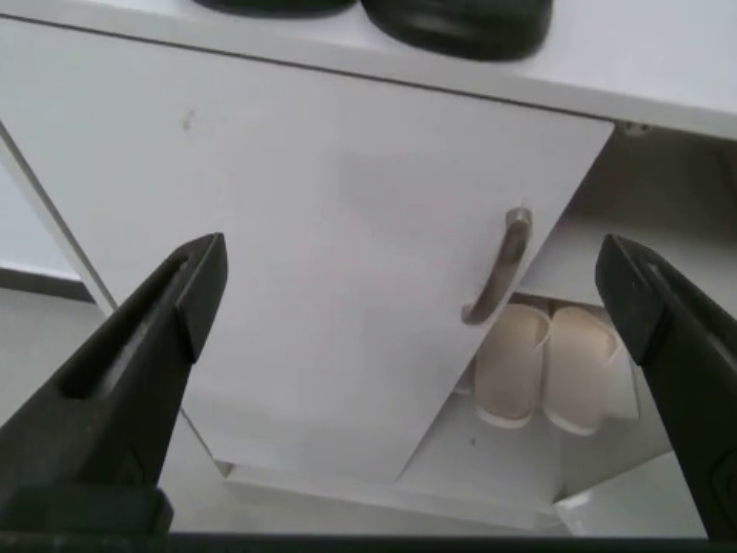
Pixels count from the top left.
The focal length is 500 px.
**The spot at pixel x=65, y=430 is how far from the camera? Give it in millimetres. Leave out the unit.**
91

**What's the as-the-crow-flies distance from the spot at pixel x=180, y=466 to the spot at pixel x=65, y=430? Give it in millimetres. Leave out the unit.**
875

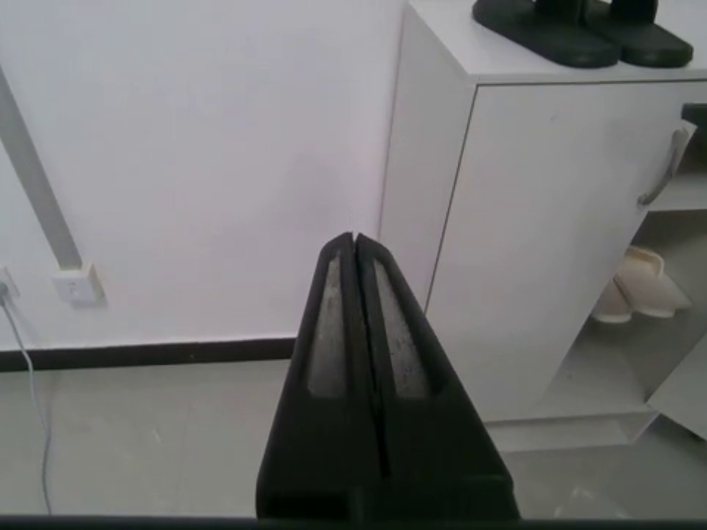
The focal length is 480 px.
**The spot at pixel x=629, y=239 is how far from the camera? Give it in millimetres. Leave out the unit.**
609

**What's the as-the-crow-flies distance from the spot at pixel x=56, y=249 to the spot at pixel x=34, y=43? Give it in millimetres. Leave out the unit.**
344

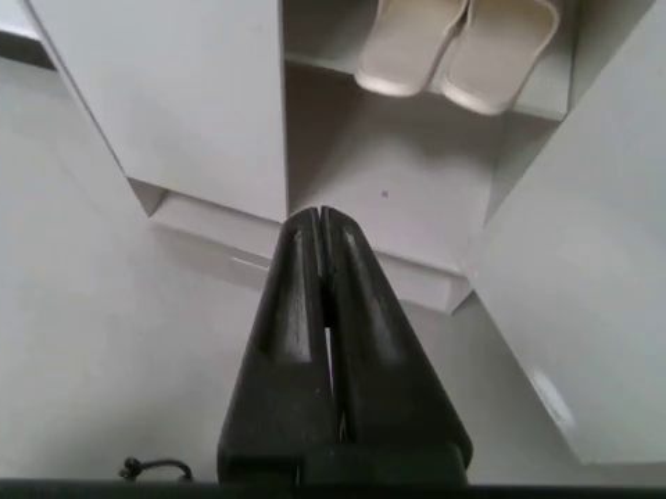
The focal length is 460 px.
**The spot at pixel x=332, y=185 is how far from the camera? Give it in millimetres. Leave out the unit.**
739

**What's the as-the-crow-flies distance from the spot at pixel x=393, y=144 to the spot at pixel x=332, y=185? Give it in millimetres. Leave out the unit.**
120

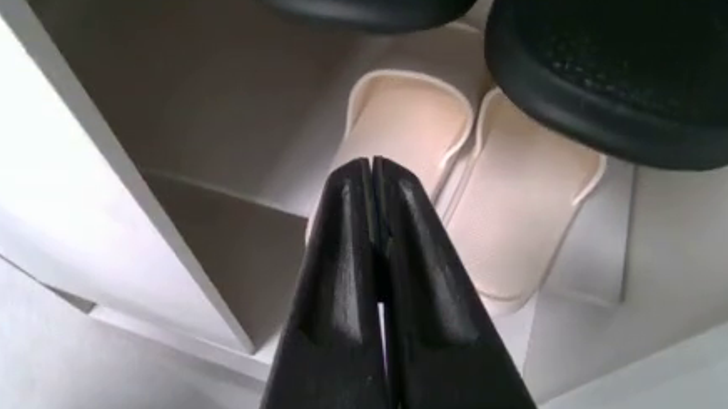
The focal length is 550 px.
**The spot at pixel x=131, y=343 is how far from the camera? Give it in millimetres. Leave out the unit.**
690

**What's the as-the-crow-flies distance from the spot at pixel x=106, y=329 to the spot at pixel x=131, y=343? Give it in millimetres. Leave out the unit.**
42

